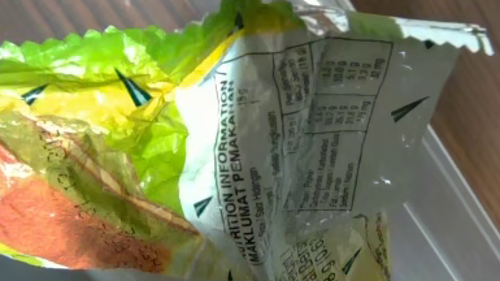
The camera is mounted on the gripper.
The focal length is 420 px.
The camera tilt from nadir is 13 deg.
